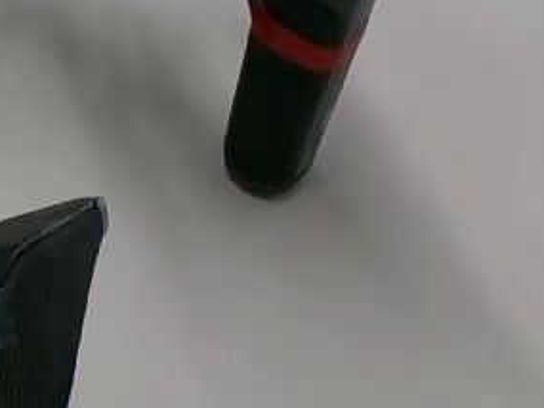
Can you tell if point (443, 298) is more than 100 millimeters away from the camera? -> Yes.
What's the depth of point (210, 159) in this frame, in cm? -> 28.8 centimeters.
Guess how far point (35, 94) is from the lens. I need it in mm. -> 292 millimeters.
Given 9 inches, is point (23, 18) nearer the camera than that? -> No.
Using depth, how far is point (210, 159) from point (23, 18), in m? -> 0.102 meters.
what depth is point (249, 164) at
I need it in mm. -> 269 millimeters.
